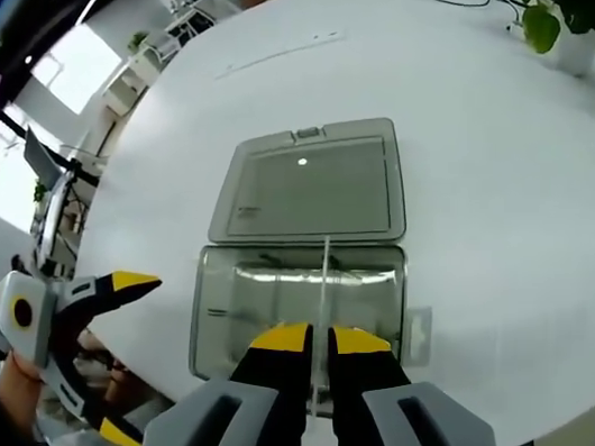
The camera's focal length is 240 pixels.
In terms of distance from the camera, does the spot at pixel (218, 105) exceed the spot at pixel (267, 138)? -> Yes.
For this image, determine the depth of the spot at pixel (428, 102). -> Approximately 8.3 inches.
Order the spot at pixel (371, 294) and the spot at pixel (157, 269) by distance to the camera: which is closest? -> The spot at pixel (371, 294).
